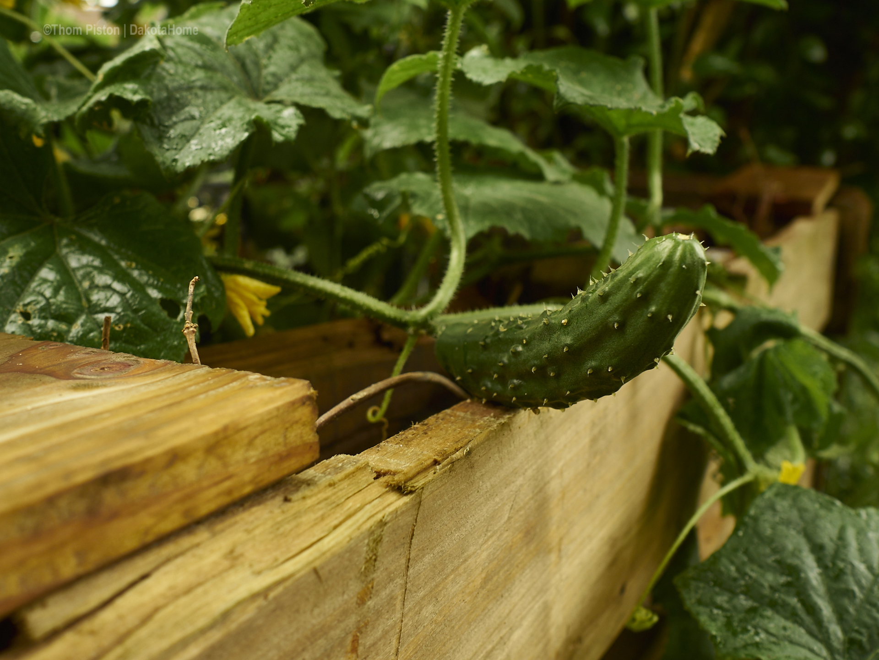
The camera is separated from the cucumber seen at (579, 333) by 24.8 cm.
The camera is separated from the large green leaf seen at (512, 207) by 38.8 cm.
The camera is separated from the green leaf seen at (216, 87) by 33.2 cm.
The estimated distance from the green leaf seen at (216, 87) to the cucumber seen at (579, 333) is 18.9 cm.
